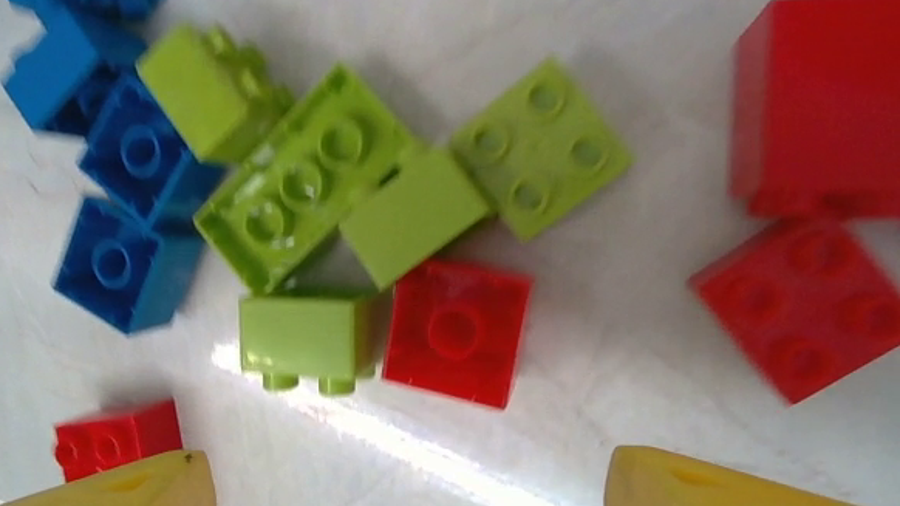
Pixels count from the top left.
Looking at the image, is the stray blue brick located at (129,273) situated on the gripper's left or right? Left.
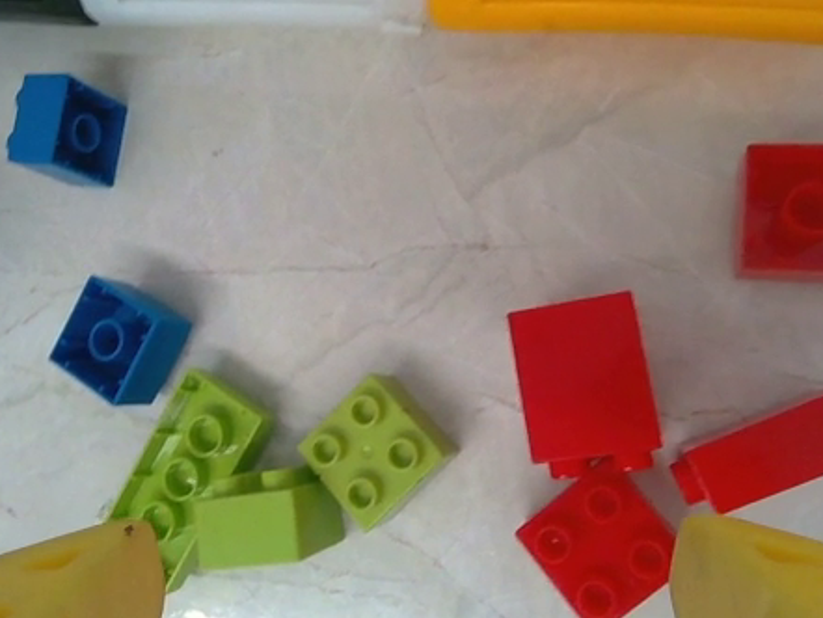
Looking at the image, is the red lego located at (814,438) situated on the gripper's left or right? Right.
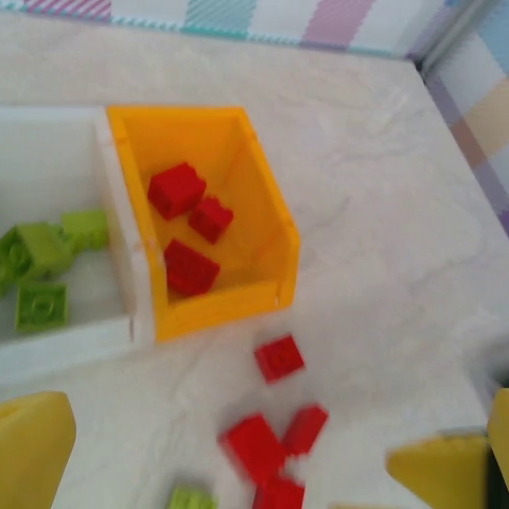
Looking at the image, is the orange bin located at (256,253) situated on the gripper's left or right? Left.
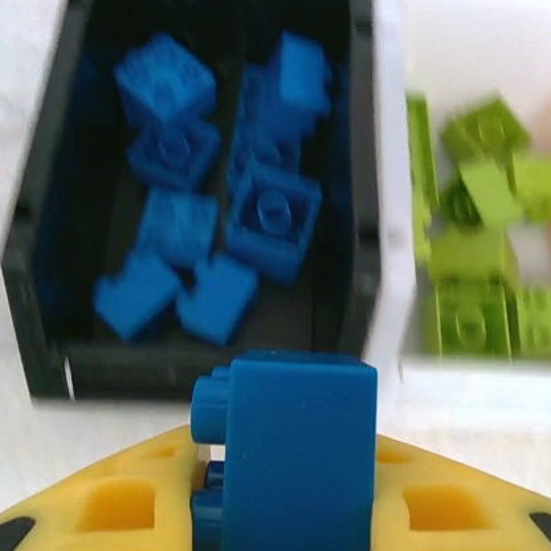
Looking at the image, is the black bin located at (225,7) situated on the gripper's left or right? Left.
